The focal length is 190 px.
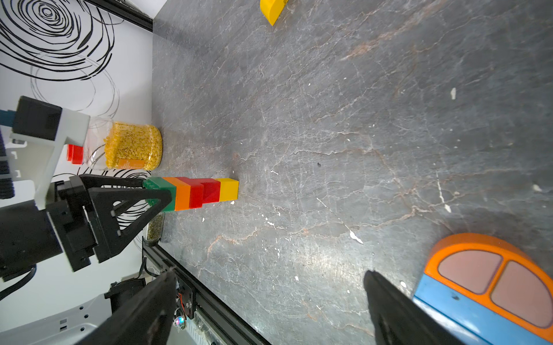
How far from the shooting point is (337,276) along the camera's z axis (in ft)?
0.74

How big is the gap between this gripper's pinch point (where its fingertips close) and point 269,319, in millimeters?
261

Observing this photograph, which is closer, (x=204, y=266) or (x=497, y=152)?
(x=497, y=152)

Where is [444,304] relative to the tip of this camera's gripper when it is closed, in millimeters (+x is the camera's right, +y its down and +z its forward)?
(125, 39, 45)

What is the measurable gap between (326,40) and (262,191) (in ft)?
0.68

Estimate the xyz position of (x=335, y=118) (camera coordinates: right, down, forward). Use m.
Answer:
(0.076, -0.059, 0.228)

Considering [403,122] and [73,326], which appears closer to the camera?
[403,122]

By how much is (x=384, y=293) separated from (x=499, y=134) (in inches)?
6.20

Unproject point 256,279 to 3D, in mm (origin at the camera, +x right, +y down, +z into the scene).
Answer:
(-24, 164, 318)

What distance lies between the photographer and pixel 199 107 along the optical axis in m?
0.45

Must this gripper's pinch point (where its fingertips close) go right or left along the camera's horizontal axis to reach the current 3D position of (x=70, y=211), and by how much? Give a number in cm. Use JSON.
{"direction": "left", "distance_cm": 18.1}

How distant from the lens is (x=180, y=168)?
1.671ft

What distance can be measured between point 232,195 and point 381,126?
24.6cm

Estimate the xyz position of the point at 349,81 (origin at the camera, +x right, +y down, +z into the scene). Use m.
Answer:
(0.088, -0.095, 0.217)

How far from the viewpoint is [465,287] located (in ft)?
0.44

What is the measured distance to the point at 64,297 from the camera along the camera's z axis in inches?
23.00

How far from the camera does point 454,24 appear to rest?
0.16 m

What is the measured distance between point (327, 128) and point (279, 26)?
0.17 metres

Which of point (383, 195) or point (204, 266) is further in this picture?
point (204, 266)

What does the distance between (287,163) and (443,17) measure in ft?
0.66

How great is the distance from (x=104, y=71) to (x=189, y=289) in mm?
677

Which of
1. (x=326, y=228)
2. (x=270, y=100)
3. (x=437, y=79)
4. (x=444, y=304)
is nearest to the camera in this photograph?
(x=444, y=304)

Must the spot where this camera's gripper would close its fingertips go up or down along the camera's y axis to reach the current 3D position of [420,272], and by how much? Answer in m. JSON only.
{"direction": "down", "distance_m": 0.034}

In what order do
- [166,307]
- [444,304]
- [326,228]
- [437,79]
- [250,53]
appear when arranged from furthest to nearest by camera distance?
[250,53]
[326,228]
[437,79]
[444,304]
[166,307]

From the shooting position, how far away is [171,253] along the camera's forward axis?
55.4 centimetres

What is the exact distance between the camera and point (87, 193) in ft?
0.66

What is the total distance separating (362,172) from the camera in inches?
8.19
